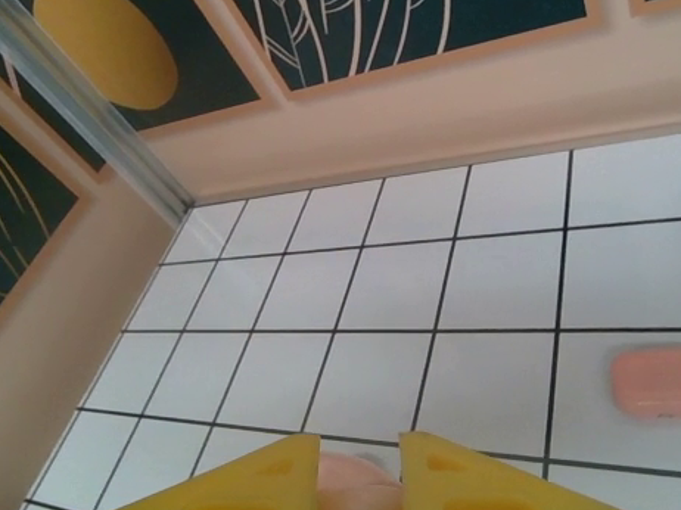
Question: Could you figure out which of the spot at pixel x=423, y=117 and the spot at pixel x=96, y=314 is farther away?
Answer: The spot at pixel x=96, y=314.

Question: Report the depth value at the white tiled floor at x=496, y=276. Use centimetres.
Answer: About 49.5 cm.

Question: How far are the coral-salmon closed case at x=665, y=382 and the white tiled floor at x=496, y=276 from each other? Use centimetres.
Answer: About 16.5 cm.

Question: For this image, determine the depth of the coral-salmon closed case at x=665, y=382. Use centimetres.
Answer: About 35.8 cm.

